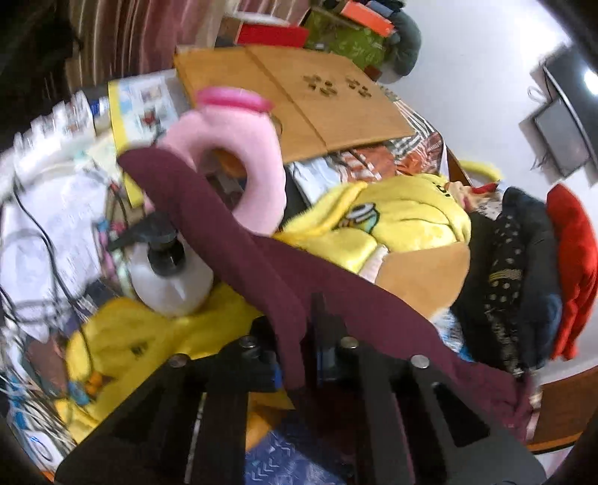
- What is the distance between the camera and point (151, 225)? Give it in cm.
= 12.5
- Who's farther from the camera here, point (367, 77) or point (300, 357)?
= point (367, 77)
- dist point (151, 225) to point (300, 357)? Give it in cm.
= 11.9
- Which of these two is further from the camera: point (250, 211), point (259, 347)?
= point (250, 211)
- Give me the range from the camera to point (402, 85). Give it in cm.
= 112.6
